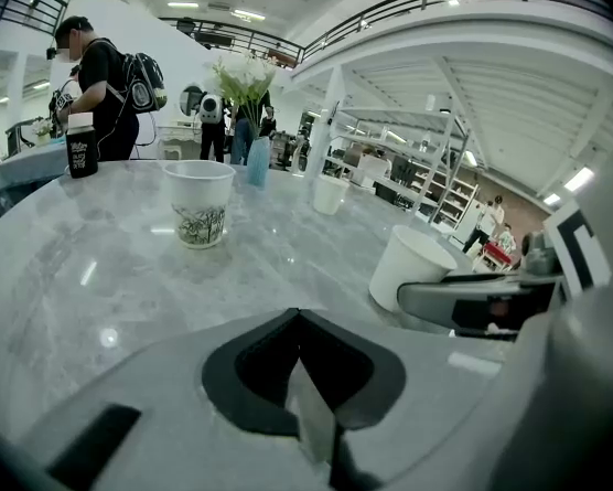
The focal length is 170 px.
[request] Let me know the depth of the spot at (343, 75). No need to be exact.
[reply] 1.98 m
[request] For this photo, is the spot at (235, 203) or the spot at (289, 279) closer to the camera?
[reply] The spot at (289, 279)
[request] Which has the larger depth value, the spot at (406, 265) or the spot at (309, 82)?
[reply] The spot at (309, 82)
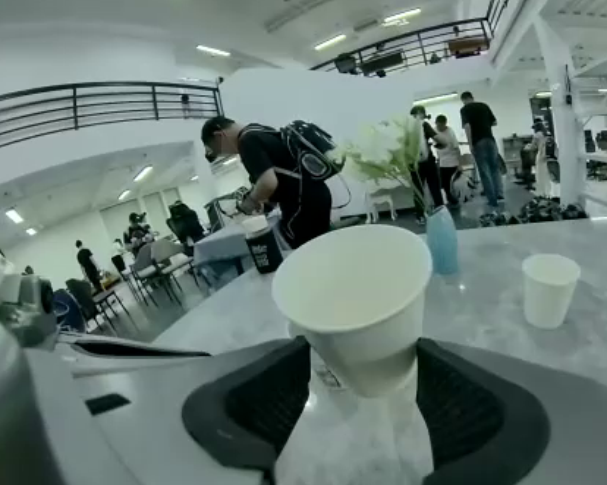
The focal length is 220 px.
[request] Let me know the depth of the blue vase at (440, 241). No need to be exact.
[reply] 0.33 m
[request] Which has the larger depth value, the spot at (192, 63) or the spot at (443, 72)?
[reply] The spot at (192, 63)
